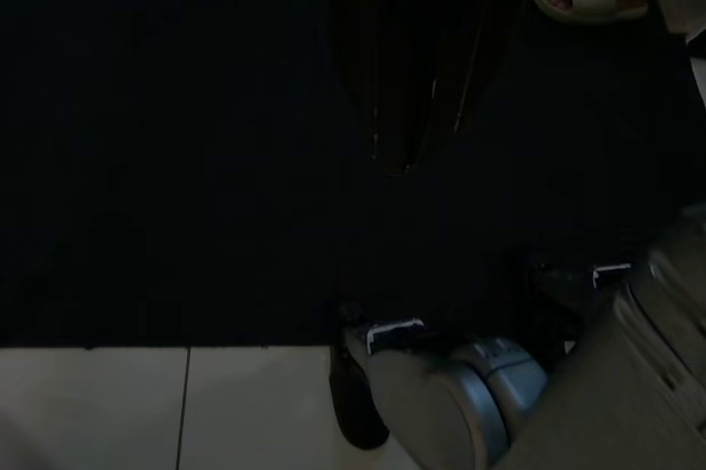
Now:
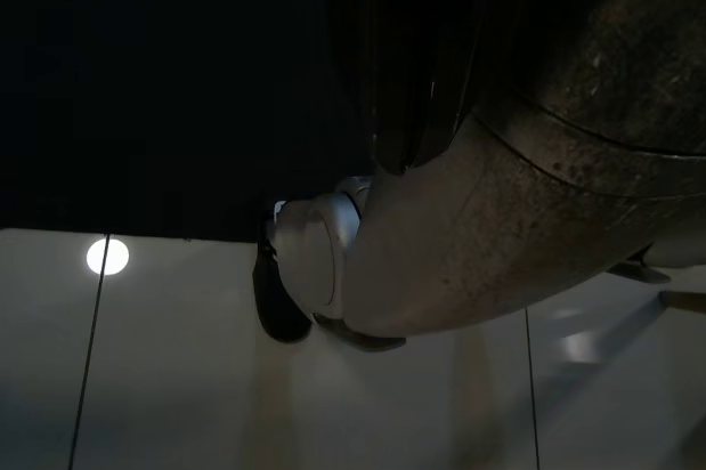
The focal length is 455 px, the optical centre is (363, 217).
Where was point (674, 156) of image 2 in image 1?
moved
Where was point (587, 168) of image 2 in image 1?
moved
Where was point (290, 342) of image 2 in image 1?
[367, 449]
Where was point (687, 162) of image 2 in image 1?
moved
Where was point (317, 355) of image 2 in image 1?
[395, 460]
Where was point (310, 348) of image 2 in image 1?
[388, 454]
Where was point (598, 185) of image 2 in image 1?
moved
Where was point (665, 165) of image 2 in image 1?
moved
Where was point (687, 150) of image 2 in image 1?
out of view
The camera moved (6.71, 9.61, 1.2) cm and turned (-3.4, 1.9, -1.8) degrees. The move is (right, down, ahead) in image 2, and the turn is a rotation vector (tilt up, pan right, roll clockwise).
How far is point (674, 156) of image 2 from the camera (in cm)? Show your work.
Same point in image 1: it moved, so can't triangulate
Depth ≈ 8.7 cm
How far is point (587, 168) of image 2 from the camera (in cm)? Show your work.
Same point in image 1: it moved, so can't triangulate
Depth ≈ 9.2 cm
